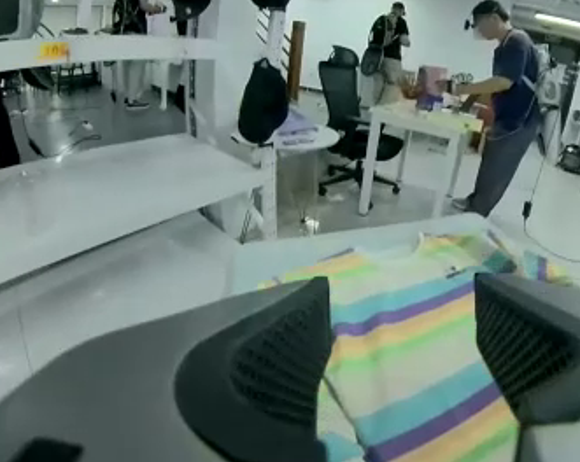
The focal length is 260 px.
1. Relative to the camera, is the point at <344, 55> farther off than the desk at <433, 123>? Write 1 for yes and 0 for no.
1
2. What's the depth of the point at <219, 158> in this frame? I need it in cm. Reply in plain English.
The point at <219, 158> is at a depth of 104.0 cm.
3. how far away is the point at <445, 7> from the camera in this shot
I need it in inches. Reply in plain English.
The point at <445, 7> has a depth from the camera of 100.3 in.
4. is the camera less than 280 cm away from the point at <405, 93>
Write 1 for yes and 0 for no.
1
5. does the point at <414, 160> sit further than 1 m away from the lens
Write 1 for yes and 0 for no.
1
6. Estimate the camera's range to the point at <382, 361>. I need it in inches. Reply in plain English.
The point at <382, 361> lies at roughly 13.3 in from the camera.
